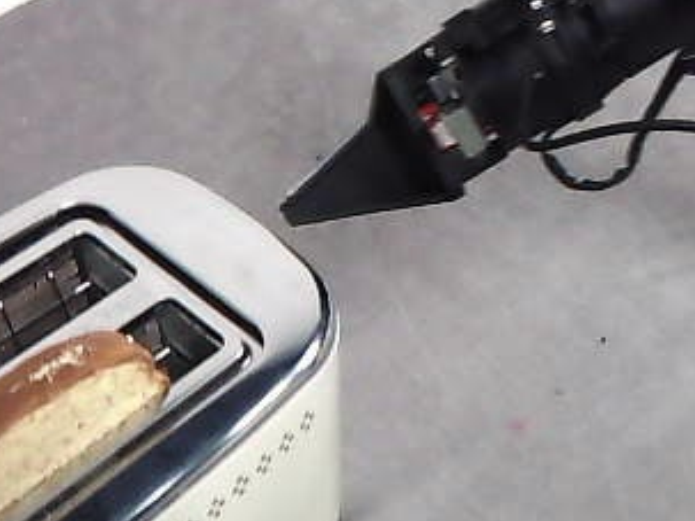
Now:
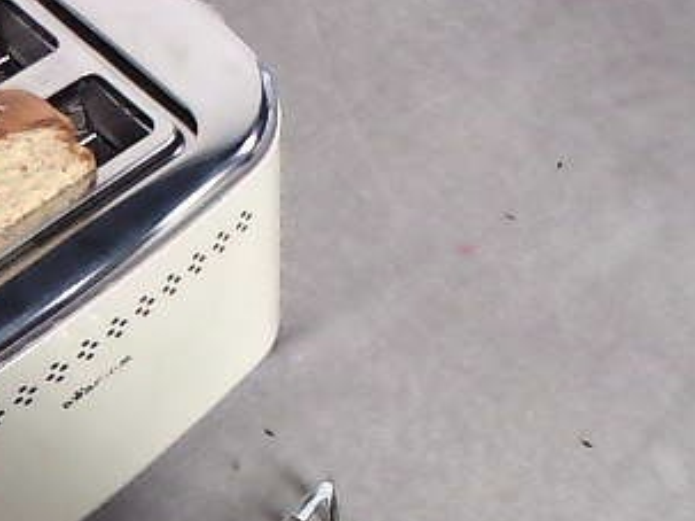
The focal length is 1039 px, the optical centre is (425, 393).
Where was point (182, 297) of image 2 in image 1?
[250, 496]
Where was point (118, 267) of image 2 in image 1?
[192, 475]
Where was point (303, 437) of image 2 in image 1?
out of view
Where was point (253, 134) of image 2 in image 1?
[315, 341]
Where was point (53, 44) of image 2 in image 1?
[132, 272]
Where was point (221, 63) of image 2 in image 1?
[283, 281]
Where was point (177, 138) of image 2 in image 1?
[245, 352]
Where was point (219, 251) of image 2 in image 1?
[284, 451]
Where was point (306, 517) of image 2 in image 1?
out of view
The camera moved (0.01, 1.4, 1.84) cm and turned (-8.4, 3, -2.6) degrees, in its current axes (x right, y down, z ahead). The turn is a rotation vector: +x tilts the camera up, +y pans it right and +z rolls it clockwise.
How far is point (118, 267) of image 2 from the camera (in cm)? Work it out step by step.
In image 1: (192, 475)
Lens distortion: small
Corrected for the turn = (192, 475) rotated by (8.4, -3, 2.6) degrees = (134, 310)
Disparity in y = 310 - 267 = 43 px
Pixels from centre = 310 - 393 = -83 px
Depth = (focal length * move down - pixels from centre * move ahead) / disparity = (1039 * 1.4 - (-83) * 1.84) / 43 = (1454.6 - (-152.72)) / 43 = 1607.32 / 43 = 37.4 cm
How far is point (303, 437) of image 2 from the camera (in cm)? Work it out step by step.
In image 1: out of view, so can't triangulate
Depth by eye: about 53.5 cm
